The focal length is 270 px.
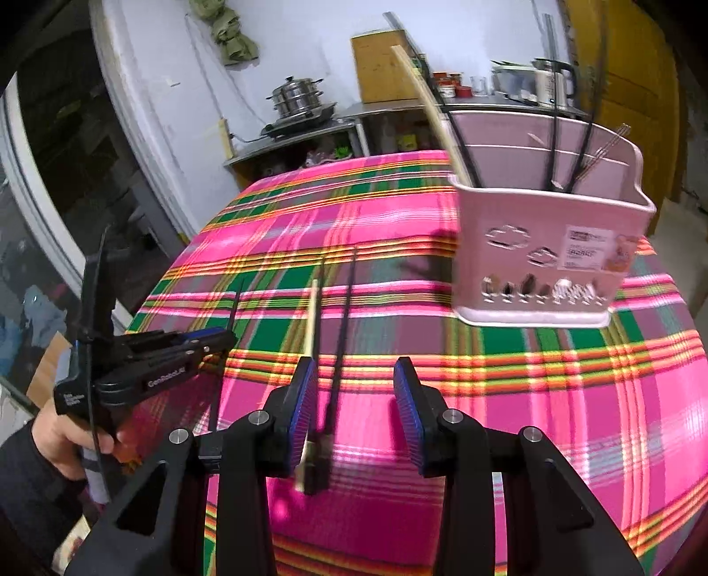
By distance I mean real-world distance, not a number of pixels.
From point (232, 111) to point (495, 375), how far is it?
171.9 cm

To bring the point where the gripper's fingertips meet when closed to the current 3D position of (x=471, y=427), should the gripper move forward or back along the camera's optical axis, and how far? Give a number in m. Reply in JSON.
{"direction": "back", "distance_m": 0.059}

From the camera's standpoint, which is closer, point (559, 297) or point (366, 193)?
point (559, 297)

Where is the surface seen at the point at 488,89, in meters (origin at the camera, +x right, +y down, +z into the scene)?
(0.746, -1.139, 1.023)

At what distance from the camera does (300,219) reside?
391mm

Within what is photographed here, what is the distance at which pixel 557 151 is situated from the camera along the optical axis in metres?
0.123

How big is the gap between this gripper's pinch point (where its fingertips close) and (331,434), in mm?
68

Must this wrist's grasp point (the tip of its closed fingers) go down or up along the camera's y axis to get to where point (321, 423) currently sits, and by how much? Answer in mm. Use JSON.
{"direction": "down", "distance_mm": 50}

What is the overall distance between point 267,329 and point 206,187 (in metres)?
1.280

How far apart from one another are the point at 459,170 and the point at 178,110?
4.660 feet

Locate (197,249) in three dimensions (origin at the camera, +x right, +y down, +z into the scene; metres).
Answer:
(-0.282, -0.088, 0.434)

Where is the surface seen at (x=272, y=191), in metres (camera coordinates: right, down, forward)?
(-0.170, -0.226, 0.534)

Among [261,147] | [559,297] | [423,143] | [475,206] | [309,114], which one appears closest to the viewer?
[475,206]

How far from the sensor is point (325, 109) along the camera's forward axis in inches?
44.15

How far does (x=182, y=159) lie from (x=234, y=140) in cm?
38.4

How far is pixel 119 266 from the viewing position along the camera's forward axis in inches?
87.82

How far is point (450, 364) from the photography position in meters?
0.179

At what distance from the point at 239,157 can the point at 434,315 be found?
142.4 cm

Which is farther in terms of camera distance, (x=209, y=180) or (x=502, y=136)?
(x=209, y=180)

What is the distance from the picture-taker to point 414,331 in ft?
0.678

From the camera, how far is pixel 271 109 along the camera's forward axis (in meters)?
1.379

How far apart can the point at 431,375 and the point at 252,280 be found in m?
0.235

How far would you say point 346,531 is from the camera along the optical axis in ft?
0.385

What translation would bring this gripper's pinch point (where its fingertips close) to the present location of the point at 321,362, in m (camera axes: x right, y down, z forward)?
(-0.025, 0.014, 0.081)

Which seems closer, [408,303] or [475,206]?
[475,206]

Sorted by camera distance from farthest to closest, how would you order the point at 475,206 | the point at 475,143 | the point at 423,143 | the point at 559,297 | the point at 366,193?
the point at 423,143
the point at 366,193
the point at 475,143
the point at 559,297
the point at 475,206

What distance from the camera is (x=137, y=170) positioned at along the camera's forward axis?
4.113 ft
